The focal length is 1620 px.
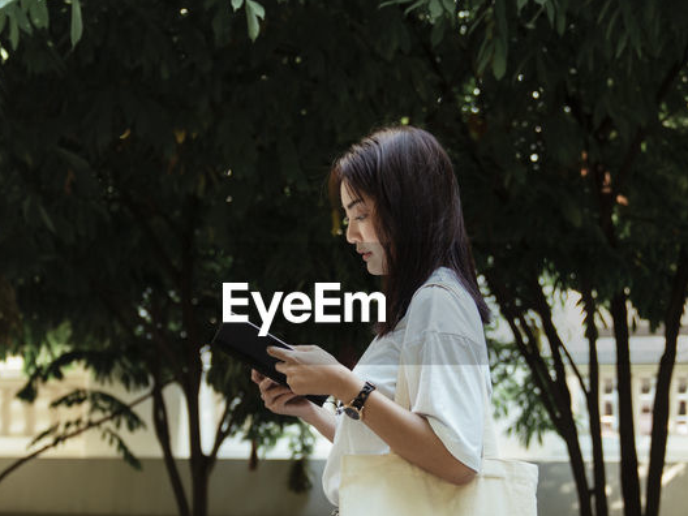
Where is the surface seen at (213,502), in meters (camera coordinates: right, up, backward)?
(-0.94, -1.76, -11.72)

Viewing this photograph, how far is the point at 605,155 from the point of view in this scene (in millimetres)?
7201

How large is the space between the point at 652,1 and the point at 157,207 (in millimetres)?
3717

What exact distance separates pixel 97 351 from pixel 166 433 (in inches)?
27.1

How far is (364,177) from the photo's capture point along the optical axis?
9.85 ft

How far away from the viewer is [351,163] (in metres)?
3.01

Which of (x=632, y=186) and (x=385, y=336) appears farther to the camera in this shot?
(x=632, y=186)

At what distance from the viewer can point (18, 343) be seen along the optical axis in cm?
894

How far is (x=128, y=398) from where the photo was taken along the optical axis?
12820 millimetres

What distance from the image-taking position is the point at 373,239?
3.02 meters

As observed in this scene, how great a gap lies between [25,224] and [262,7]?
2273 mm

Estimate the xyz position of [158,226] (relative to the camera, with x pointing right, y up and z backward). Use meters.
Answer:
(-0.96, 0.16, -8.50)

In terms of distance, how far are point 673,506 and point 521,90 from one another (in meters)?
3.56

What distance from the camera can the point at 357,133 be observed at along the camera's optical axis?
20.7 ft

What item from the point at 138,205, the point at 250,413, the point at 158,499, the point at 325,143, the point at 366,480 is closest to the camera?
the point at 366,480

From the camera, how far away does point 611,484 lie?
390 inches

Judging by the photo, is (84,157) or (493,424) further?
(84,157)

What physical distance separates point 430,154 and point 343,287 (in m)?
4.06

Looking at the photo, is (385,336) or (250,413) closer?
(385,336)

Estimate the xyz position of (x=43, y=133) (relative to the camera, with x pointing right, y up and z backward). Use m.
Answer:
(-1.15, 0.48, -6.31)

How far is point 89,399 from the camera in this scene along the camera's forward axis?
10.7 metres

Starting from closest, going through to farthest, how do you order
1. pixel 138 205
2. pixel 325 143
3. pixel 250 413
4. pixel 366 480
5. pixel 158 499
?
1. pixel 366 480
2. pixel 325 143
3. pixel 138 205
4. pixel 250 413
5. pixel 158 499

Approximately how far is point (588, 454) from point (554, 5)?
18.4 feet
